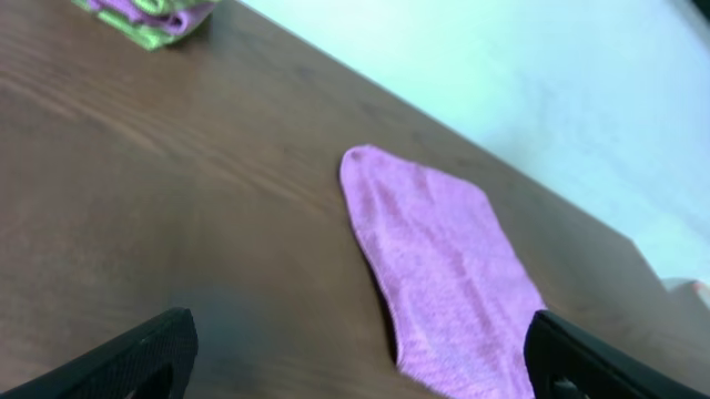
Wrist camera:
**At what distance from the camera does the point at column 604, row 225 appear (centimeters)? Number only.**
93.9

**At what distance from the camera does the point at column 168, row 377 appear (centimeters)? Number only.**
8.3

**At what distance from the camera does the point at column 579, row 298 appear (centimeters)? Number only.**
56.5

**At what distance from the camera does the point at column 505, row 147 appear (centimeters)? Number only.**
76.1

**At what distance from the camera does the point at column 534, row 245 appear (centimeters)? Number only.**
59.1

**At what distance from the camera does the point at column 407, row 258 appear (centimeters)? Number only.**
37.6

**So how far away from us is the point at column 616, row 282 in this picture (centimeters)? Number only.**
71.6

